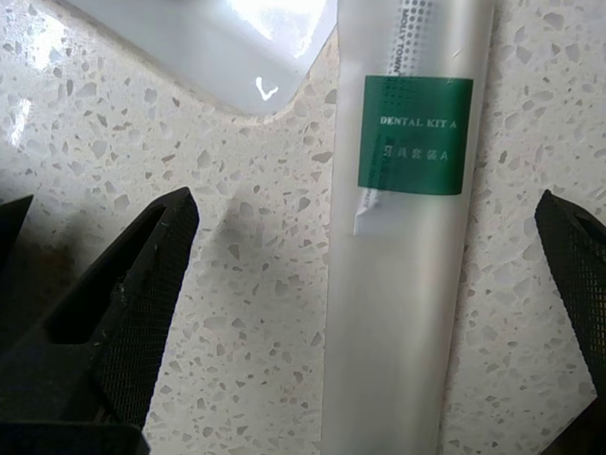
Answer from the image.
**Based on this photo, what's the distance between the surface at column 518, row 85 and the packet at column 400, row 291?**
6.2 cm

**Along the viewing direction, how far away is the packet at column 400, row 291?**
12.5 cm

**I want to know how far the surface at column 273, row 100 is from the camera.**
13.1 cm

